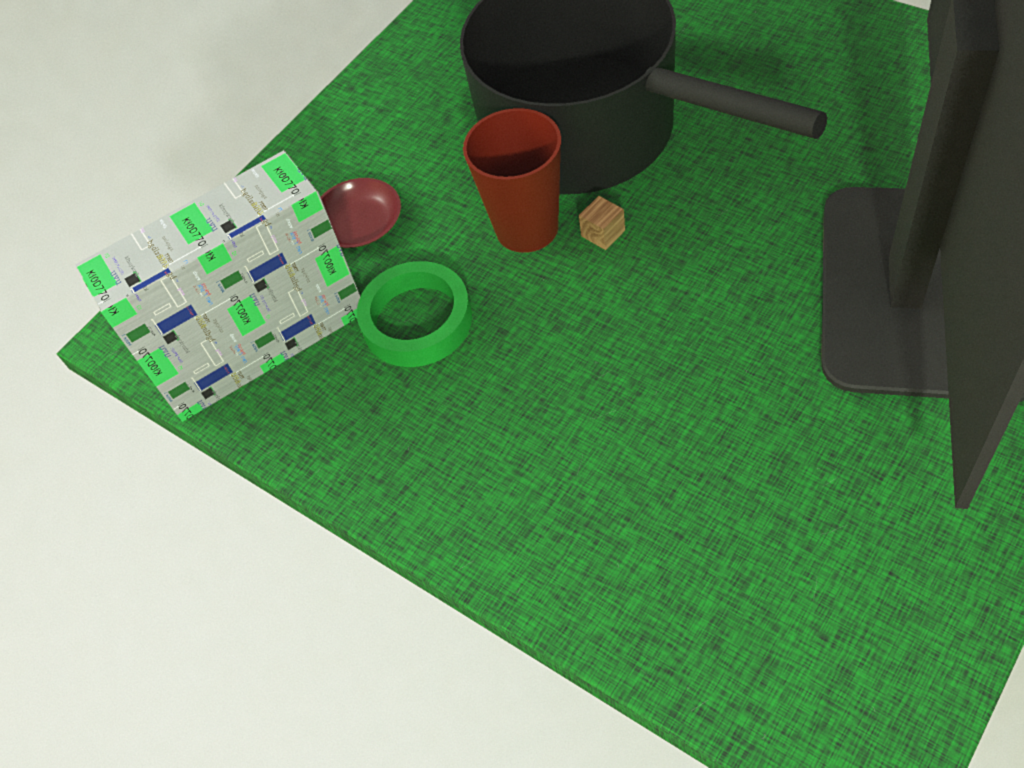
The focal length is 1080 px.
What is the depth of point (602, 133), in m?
0.980
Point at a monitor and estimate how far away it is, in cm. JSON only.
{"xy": [953, 217], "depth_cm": 80.4}
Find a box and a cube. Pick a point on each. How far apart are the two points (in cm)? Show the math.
Box: pixel (226, 285), depth: about 87.6 cm
Cube: pixel (602, 222), depth: about 98.1 cm
Gap across the image: about 31.9 cm
Depth gap = 98.1 - 87.6 = 10.5 cm
Straight-line distance = sqrt(gap across the image^2 + depth gap^2) = sqrt(31.9^2 + 10.5^2) = 33.6 cm
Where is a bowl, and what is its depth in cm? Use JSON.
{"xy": [361, 210], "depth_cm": 106.3}
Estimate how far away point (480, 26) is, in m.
1.053
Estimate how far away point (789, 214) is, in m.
0.995
